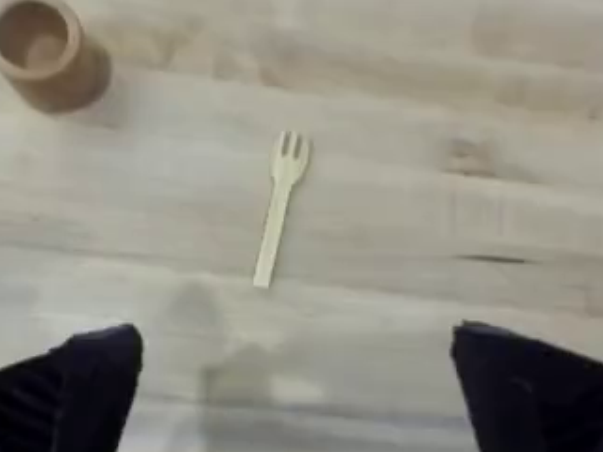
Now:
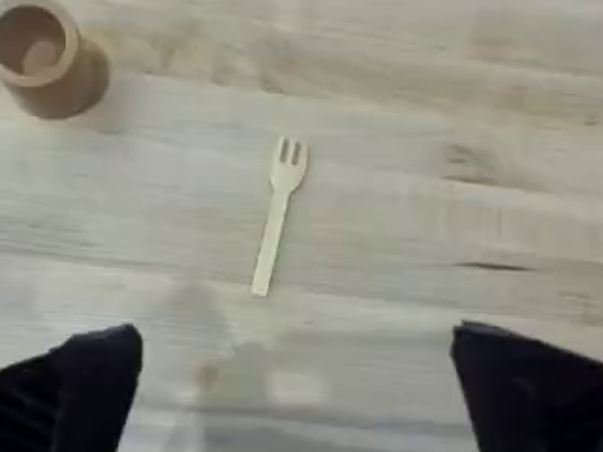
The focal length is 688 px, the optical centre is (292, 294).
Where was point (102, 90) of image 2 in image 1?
[104, 85]
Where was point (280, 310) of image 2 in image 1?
[282, 302]
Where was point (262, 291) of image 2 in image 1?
[263, 284]
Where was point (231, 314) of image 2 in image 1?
[233, 306]
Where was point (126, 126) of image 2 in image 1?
[128, 120]
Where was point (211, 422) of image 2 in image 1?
[212, 415]
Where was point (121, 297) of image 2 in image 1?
[122, 289]
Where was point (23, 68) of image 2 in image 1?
[25, 62]
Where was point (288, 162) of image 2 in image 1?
[289, 155]
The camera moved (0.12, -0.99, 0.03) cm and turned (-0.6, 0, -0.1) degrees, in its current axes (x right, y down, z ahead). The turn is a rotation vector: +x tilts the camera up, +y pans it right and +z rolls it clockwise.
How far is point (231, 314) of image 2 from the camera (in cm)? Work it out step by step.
Same point in image 1: (233, 306)
Lens distortion: small
Without the rotation = (233, 306) rotated by (0.6, 0, 0.1) degrees = (233, 299)
Parallax in y = 299 - 314 = -15 px
Pixels from centre = 299 - 294 = 5 px
Depth = (focal length × move down - pixels from centre × move ahead) / parallax = (688 × (-0.99) - 5 × 0.03) / (-15) = (-681.12 - 0.15) / (-15) = -681.27 / (-15) = 45.4 cm
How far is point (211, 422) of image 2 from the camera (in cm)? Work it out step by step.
Same point in image 1: (212, 415)
Lens distortion: small
Without the rotation = (212, 415) rotated by (0.6, 0, 0.1) degrees = (212, 407)
Parallax in y = 407 - 422 = -15 px
Pixels from centre = 407 - 294 = 113 px
Depth = (focal length × move down - pixels from centre × move ahead) / parallax = (688 × (-0.99) - 113 × 0.03) / (-15) = (-681.12 - 3.39) / (-15) = -684.51 / (-15) = 45.6 cm
